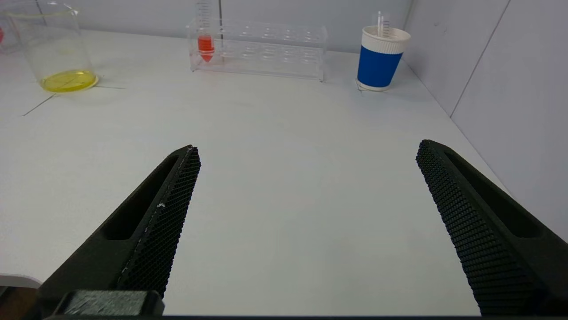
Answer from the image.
what is the distance from camera to the spot at pixel (164, 134) minus the distance to the spot at pixel (256, 245)
Roughly is fine. Don't use digits.
=> eleven centimetres
what is the distance from camera to the spot at pixel (292, 111) minus the distance to the spot at pixel (531, 43)
Roughly is fine. Don't use digits.
=> twelve centimetres
what is the distance from camera to the spot at pixel (45, 104) minus the distance to the spot at pixel (111, 182)
Roughly is fine. Don't use digits.
=> ten centimetres
